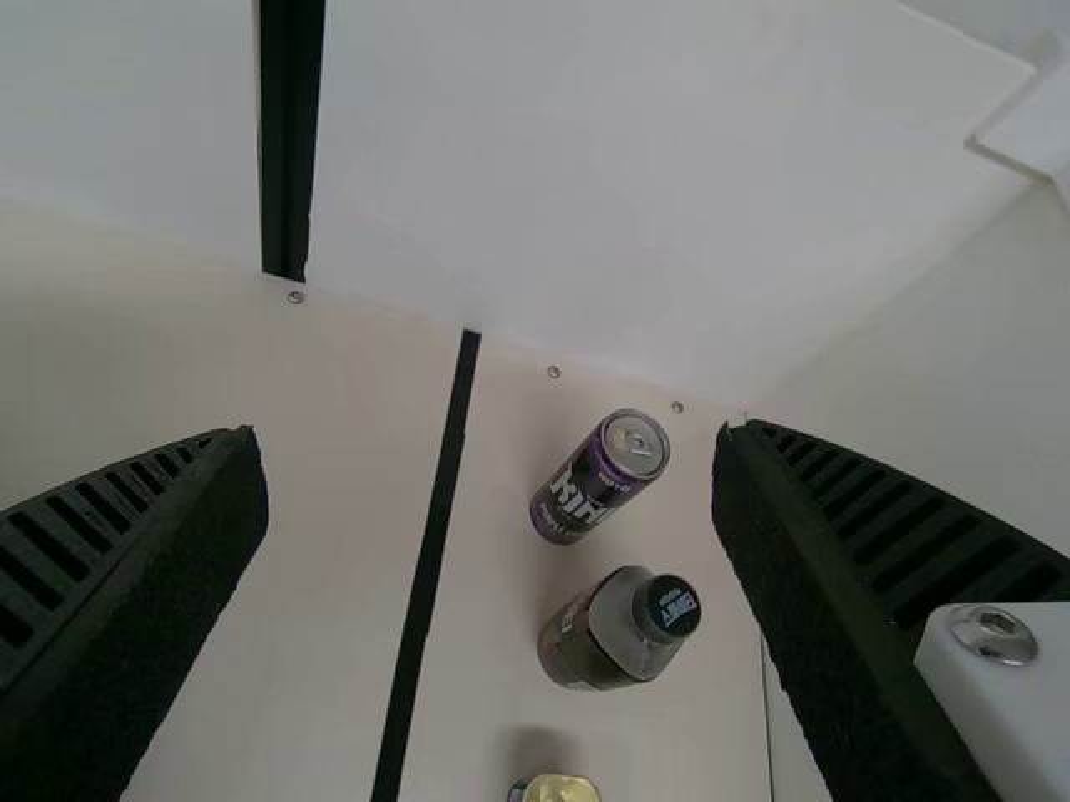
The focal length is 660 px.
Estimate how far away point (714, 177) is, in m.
0.479
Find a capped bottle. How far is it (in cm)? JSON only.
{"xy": [607, 635], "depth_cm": 42.2}
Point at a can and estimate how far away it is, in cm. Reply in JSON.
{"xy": [589, 487], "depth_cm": 48.5}
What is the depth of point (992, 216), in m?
0.475
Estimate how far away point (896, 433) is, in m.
0.522
